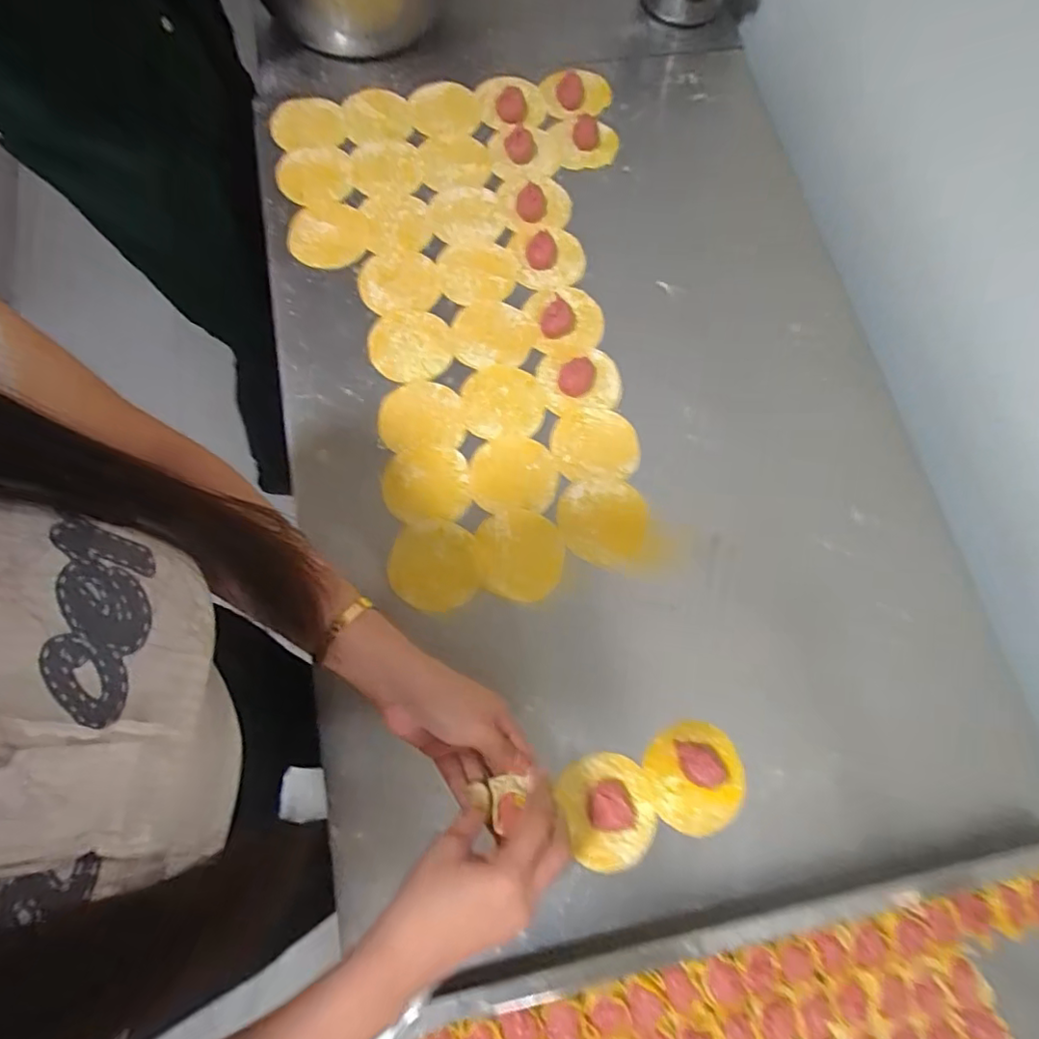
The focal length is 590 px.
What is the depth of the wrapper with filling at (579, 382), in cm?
59.5
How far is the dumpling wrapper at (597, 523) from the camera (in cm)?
55.3
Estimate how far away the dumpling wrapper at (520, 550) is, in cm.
54.3
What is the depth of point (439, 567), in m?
0.532
